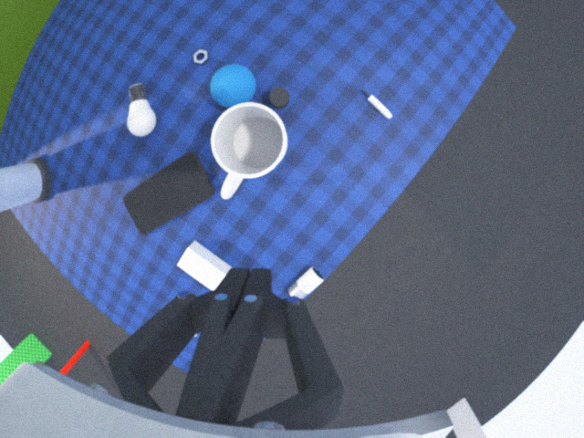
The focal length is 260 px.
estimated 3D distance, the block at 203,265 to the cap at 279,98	0.247 m
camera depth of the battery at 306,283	0.355 m
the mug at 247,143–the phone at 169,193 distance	0.134 m
